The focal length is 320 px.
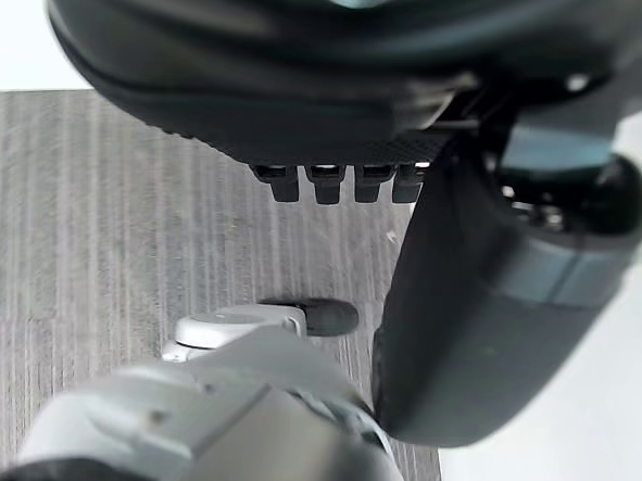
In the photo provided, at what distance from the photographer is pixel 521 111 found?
0.047 metres

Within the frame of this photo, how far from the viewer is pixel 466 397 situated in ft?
0.201

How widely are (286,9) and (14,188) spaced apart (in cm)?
78.2

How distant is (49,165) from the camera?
2.022ft

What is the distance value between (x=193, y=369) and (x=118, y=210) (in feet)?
1.950

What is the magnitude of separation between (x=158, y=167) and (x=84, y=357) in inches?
14.22

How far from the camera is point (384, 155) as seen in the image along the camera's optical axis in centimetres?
7.2

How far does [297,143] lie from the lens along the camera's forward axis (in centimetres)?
7.0

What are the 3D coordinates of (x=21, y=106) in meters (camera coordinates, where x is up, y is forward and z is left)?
(0.248, 0.632, 0.558)

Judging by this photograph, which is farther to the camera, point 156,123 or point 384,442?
point 384,442

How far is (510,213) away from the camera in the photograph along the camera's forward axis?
0.044 metres

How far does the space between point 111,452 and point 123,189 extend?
25.22 inches

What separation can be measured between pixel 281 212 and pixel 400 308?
584 millimetres

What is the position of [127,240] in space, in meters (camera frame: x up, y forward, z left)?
(-0.001, 0.604, 0.351)

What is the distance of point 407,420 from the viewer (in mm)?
74

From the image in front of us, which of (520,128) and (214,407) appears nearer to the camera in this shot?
(520,128)

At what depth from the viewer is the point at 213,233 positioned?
62.1cm

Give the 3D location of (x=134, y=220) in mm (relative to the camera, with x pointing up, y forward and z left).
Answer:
(34, 612, 342)

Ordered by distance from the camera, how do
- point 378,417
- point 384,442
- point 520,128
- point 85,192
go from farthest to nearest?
point 85,192, point 384,442, point 378,417, point 520,128

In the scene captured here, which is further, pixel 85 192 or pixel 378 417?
pixel 85 192

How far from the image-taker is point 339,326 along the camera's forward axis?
600 mm

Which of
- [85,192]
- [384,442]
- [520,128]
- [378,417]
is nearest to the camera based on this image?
[520,128]

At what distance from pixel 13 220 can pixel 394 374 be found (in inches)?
30.14
